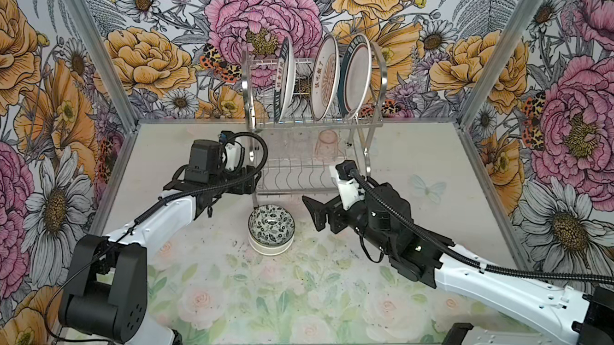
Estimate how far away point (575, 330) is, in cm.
42.1
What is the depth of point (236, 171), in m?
0.818
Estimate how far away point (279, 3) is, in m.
0.967
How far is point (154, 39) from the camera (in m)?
1.045
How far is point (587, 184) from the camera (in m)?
0.783
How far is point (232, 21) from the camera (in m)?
1.005
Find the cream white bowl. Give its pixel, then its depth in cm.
(279, 249), 86.1 cm
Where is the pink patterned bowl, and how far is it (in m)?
(270, 224), 0.924 m
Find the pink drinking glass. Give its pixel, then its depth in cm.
(325, 144), 103.1 cm
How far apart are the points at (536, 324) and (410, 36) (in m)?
0.816
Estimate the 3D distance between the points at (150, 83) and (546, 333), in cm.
116.2
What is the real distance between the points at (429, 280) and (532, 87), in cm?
70.8
